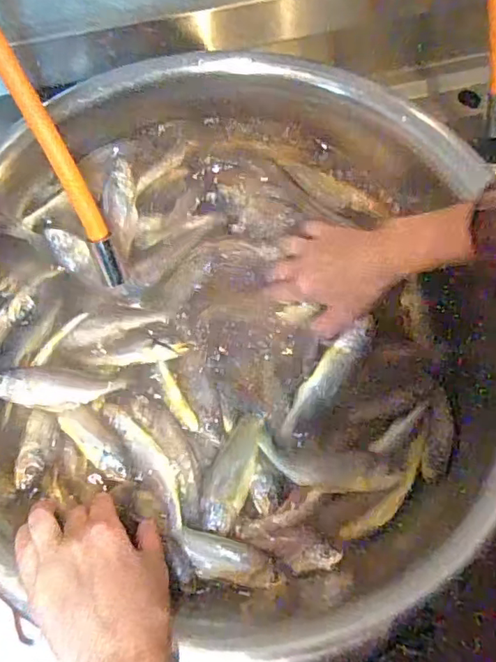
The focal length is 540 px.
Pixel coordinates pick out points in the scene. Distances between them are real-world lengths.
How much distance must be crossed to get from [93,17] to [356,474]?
513 millimetres

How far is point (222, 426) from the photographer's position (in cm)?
49.4

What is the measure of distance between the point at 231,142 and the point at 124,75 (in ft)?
0.41

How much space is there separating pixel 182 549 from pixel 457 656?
0.20 m

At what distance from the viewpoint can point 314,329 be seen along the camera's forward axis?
0.53m

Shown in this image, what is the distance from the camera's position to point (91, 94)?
0.51 metres

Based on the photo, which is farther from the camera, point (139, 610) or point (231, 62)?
point (231, 62)

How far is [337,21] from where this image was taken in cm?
63.4

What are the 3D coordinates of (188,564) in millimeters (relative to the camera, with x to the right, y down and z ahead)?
(-49, 186, 443)

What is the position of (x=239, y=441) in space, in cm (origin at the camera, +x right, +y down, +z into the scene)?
(-0.8, 9.8, 49.2)

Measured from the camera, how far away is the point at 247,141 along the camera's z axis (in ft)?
1.84

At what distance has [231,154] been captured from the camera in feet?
1.84

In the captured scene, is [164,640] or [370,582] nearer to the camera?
[164,640]

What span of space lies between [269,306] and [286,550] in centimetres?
21.7

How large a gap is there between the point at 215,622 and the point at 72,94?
0.47 m

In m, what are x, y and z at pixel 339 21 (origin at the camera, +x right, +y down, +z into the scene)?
(0.107, -0.364, 0.634)

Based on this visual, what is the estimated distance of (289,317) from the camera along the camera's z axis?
1.747ft

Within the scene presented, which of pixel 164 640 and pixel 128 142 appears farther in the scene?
pixel 128 142

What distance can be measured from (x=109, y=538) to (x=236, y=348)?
0.21 meters

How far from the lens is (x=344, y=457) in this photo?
49.2cm

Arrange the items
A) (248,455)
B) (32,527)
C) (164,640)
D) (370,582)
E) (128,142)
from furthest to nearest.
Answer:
(128,142) → (248,455) → (370,582) → (32,527) → (164,640)

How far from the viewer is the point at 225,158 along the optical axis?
56.0 cm

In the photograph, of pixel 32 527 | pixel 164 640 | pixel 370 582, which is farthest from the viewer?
pixel 370 582
